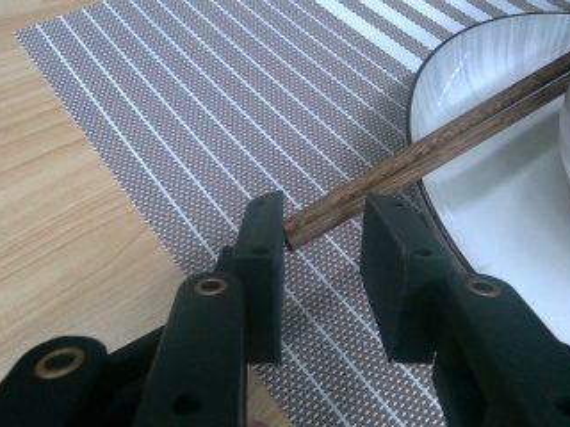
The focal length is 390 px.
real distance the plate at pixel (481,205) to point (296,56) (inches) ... 4.7
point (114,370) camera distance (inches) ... 2.5
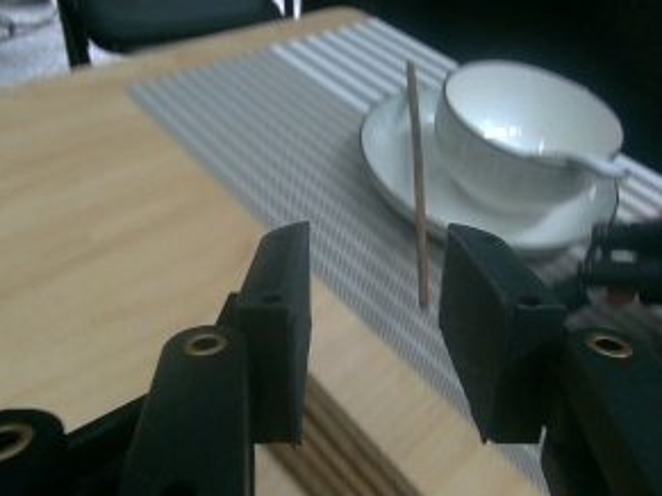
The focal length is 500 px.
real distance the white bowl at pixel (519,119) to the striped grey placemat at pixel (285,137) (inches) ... 6.7
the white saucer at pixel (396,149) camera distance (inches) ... 14.6
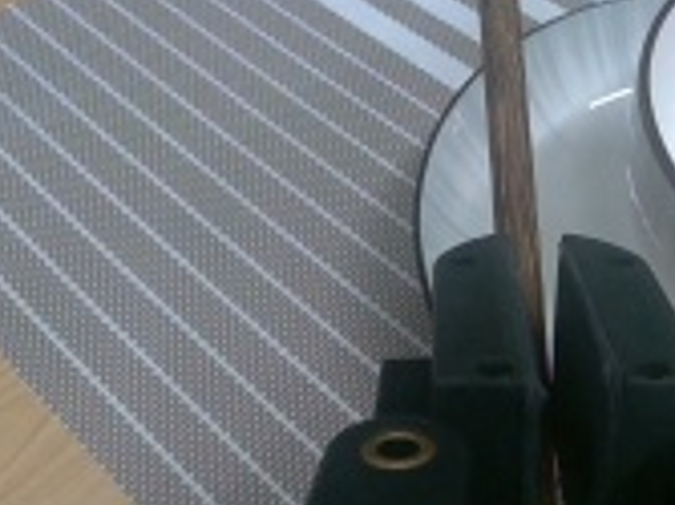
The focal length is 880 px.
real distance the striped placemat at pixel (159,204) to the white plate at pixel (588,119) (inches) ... 5.0
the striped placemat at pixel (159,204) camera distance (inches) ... 10.3
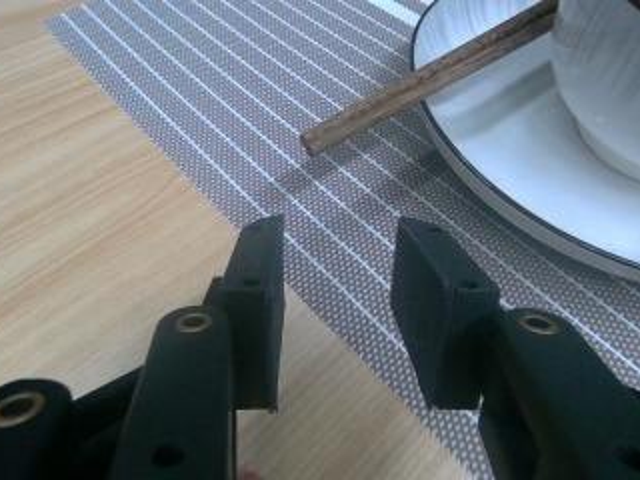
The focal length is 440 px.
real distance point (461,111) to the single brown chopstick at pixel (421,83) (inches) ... 1.5
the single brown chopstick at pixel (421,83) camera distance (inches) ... 6.2
